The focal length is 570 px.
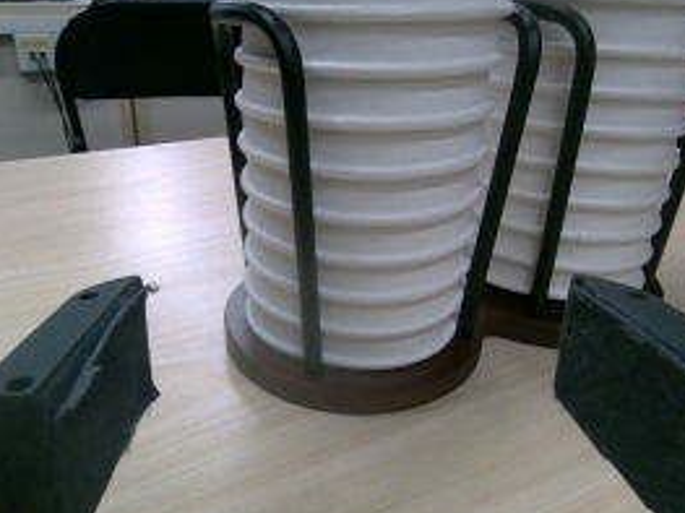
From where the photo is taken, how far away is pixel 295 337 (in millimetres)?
202

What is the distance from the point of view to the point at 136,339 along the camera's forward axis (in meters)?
0.09

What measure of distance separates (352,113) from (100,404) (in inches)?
4.39

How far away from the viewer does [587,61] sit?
0.651ft

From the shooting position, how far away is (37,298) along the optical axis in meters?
0.26

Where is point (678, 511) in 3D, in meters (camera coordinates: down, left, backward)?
(0.033, -0.043, -0.075)

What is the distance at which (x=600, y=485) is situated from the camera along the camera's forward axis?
0.18 metres

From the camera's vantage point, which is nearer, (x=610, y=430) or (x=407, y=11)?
(x=610, y=430)

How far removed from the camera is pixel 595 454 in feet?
0.62

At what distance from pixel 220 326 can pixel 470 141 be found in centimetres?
13.0

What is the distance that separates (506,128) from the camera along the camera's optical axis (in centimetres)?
19.4

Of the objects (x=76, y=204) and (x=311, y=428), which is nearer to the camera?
(x=311, y=428)

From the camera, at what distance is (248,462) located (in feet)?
0.57

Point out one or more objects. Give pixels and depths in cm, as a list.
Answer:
- holder (345, 368): 20.2 cm

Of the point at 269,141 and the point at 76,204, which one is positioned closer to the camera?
the point at 269,141

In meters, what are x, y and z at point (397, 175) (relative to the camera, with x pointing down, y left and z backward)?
(-0.024, -0.016, -0.170)

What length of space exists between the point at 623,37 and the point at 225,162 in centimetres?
33.0

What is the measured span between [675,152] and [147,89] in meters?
0.95
